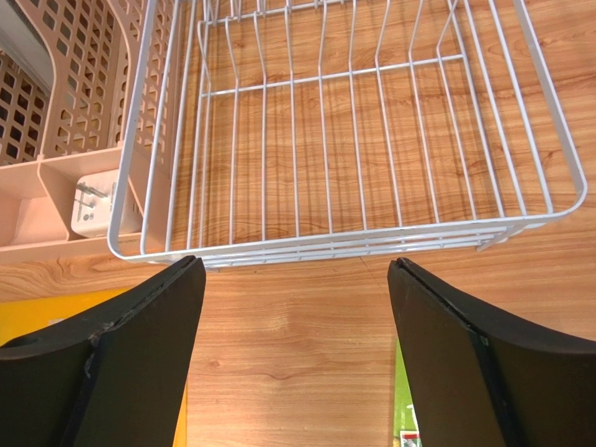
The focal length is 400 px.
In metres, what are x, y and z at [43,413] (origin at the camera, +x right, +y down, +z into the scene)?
(-0.038, 0.029, 0.060)

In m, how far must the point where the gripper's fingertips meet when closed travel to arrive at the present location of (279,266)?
0.22

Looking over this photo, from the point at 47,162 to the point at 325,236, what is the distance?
0.27m

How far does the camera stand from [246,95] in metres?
0.44

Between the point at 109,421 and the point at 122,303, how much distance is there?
29 millimetres

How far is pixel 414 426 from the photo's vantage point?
0.30 meters

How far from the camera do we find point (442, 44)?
413mm

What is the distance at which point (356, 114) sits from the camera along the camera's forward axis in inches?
15.97

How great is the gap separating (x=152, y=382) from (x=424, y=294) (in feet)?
0.24

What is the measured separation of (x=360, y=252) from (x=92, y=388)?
0.26m

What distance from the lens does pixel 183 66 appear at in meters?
0.47

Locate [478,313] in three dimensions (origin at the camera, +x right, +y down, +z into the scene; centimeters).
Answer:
(4.1, 2.1, 9.1)

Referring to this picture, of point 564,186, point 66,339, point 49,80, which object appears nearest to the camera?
point 66,339

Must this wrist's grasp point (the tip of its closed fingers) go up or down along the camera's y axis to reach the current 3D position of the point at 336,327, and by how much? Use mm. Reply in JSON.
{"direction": "down", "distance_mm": 72}

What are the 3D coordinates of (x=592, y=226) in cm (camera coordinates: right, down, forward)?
(24.3, 0.2, 32.8)

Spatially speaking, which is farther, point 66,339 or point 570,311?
point 570,311

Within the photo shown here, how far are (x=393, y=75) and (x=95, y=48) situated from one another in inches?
13.25

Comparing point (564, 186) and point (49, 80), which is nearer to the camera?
point (564, 186)

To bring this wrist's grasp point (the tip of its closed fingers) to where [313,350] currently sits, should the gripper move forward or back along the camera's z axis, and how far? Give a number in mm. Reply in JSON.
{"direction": "forward", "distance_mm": 190}

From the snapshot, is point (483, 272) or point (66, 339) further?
point (483, 272)

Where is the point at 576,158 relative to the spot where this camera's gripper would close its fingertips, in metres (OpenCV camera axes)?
(0.168, -0.055, 0.088)

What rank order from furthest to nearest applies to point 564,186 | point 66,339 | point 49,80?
point 49,80
point 564,186
point 66,339

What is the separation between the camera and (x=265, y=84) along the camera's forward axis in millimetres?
429

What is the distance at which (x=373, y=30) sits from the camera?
0.44 m

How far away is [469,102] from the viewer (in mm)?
386

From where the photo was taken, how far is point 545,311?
0.32 m

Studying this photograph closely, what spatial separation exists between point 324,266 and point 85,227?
21.6 cm
